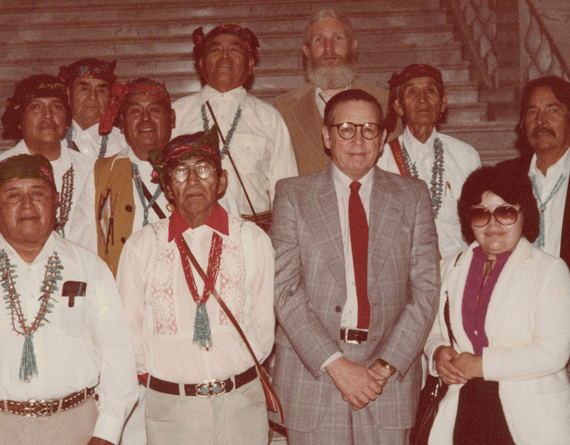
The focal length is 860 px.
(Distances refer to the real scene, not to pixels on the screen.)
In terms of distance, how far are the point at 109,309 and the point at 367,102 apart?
4.35 ft

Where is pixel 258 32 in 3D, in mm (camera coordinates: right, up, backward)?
(-258, 1869, -8436)

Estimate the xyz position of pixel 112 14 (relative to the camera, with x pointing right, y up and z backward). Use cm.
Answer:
(-180, 217, -889)

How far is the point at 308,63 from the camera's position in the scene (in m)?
4.97

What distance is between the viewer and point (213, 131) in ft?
11.7

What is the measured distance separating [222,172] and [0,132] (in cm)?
377

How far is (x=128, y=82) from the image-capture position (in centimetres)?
433

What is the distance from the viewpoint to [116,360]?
3.29 m

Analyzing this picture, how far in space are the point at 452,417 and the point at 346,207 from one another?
94cm

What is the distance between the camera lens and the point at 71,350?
325cm

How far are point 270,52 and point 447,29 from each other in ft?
5.84

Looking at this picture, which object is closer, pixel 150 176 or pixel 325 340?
pixel 325 340

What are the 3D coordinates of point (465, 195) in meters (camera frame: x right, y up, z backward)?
(0.73, 0.11, -3.52)

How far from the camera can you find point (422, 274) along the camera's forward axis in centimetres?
351

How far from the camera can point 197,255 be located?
3.46m

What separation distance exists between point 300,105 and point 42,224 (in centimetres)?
208

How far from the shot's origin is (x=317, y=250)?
3491 millimetres

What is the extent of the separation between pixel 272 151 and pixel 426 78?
0.88 metres

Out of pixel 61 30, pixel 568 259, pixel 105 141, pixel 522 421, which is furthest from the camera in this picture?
pixel 61 30

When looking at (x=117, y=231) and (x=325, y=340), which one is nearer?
(x=325, y=340)

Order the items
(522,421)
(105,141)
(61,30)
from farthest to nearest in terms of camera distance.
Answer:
(61,30) → (105,141) → (522,421)

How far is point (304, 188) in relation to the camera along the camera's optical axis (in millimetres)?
3581
